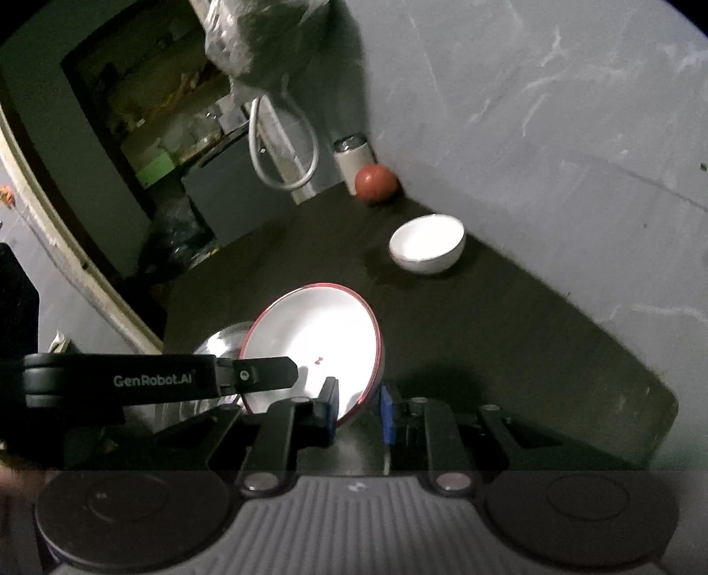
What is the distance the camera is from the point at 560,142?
18.6 centimetres

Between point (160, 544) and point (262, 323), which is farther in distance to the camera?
point (262, 323)

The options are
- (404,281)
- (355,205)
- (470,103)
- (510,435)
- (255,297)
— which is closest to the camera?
(510,435)

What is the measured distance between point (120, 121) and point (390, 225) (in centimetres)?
206.1

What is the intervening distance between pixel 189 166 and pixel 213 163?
89.7cm

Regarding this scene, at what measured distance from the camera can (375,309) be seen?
1.158 ft

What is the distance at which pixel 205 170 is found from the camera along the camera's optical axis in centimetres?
106.8

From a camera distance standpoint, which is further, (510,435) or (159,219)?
(159,219)

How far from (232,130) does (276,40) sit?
1.681m

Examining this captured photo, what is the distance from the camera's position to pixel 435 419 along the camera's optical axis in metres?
0.085

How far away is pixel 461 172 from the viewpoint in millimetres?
342

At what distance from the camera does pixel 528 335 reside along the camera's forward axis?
25.6 centimetres

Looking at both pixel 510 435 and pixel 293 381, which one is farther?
pixel 293 381

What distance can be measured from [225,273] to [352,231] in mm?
252

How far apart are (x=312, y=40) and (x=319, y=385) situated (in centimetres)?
48.7

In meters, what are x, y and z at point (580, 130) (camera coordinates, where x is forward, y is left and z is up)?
(0.162, -0.150, 0.120)

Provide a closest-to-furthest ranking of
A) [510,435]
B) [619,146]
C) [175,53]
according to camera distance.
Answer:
1. [510,435]
2. [619,146]
3. [175,53]

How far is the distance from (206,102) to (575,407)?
7.301 ft

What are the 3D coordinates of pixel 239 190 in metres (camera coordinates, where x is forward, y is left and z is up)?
(1.161, 0.465, 0.449)

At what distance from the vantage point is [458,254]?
0.329 meters

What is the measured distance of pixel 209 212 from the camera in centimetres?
116.9

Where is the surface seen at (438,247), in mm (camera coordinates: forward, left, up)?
(367, -91, 68)

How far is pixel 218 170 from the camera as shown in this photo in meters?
1.087
